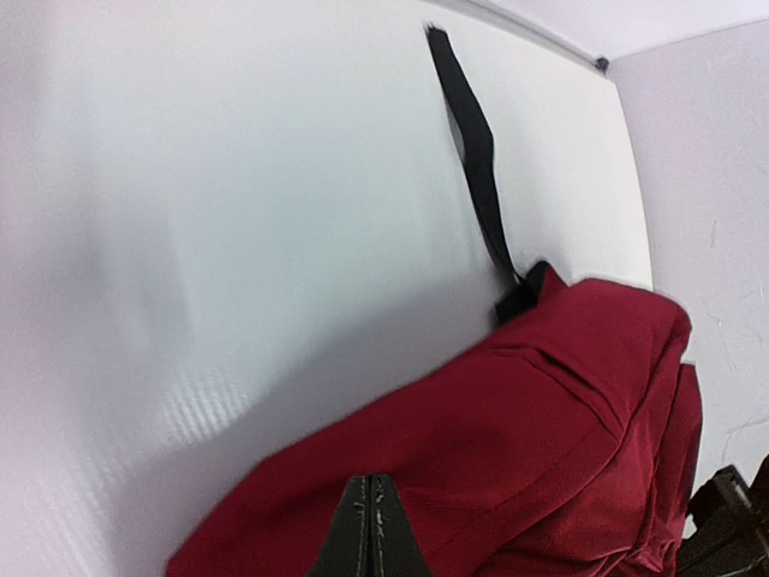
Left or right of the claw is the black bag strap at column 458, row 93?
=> Right.
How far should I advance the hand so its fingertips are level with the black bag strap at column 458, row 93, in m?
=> 0.24 m in the pointing direction.
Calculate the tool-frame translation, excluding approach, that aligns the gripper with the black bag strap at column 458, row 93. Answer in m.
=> It's 0.06 m to the right and 0.09 m up.
